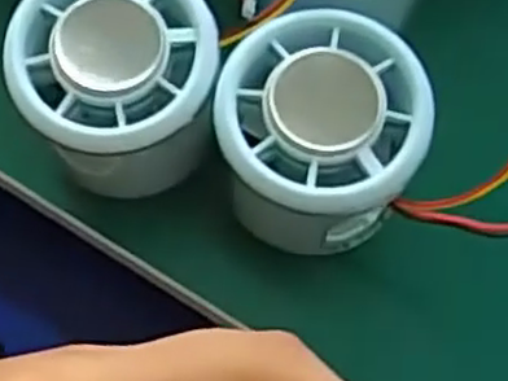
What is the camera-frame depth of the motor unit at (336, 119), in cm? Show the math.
Edges: (322, 9), (322, 256)
Real size across the view ≈ 7.0 cm
Size in the image = 256 − 9 = 247 px
Focal length ≈ 940 px
Depth = focal length × real size ÷ size in the image = 940 × 7.0 ÷ 247 = 26.6 cm
